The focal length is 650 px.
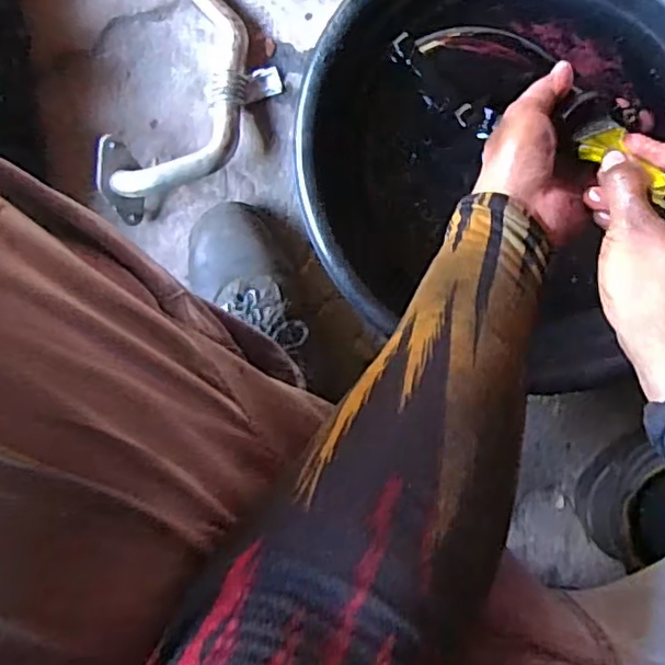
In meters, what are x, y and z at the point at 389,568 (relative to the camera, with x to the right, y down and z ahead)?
(0.023, 0.082, 0.263)

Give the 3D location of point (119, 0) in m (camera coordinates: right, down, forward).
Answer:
(-0.221, -0.349, 0.645)

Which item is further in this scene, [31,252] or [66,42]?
[66,42]

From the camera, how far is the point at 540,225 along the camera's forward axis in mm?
382

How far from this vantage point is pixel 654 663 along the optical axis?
0.33 m

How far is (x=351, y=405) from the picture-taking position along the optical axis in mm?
306

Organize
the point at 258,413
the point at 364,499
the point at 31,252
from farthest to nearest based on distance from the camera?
1. the point at 258,413
2. the point at 364,499
3. the point at 31,252

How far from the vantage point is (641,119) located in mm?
423

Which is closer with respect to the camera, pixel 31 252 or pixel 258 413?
pixel 31 252

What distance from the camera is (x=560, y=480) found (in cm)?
64.5

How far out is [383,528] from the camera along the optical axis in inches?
10.59

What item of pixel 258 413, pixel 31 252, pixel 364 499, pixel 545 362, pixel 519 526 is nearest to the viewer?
pixel 31 252

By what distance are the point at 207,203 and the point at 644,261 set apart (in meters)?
0.46

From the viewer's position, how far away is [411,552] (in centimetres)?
26.7

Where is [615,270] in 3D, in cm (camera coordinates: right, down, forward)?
(14.9, -3.4, 33.1)

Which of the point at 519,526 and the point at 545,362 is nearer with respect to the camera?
the point at 545,362

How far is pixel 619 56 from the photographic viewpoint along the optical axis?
582 mm

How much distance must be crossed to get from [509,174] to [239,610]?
10.56 inches

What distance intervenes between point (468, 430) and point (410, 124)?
1.233 feet

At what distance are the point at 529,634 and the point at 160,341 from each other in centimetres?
21.7

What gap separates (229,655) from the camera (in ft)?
0.78

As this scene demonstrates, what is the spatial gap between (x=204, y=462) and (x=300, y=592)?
5.9 cm

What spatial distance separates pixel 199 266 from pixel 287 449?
33.3 cm
